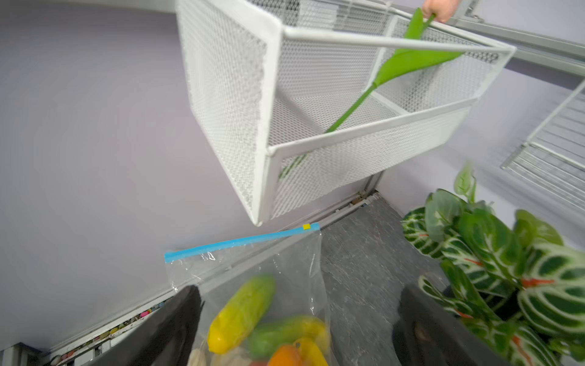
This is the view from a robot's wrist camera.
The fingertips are 29.9 cm off the floor.
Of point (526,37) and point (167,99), point (526,37) is higher.
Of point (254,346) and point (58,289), point (254,346) is lower.
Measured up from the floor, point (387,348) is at 0.0 cm.
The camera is 39.9 cm above the floor.
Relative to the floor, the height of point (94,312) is 2.0 cm.
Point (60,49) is 35.0 cm above the floor.
